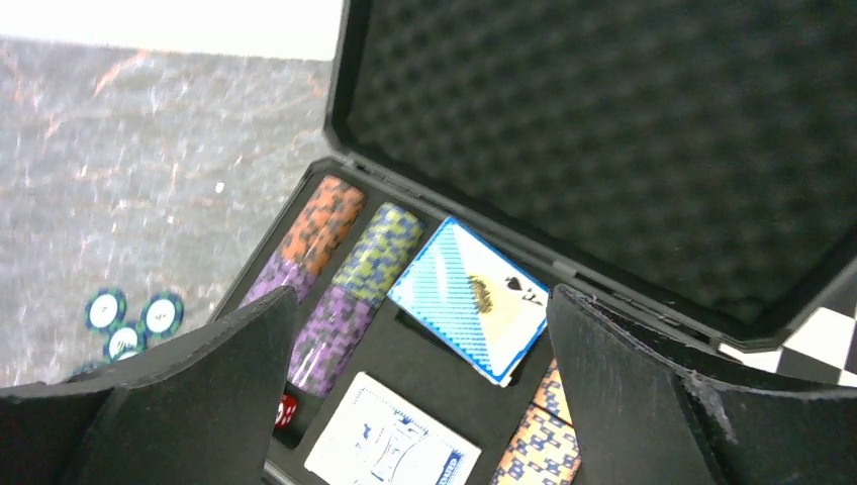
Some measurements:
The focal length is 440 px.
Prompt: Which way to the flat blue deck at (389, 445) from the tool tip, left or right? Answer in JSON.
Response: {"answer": "left"}

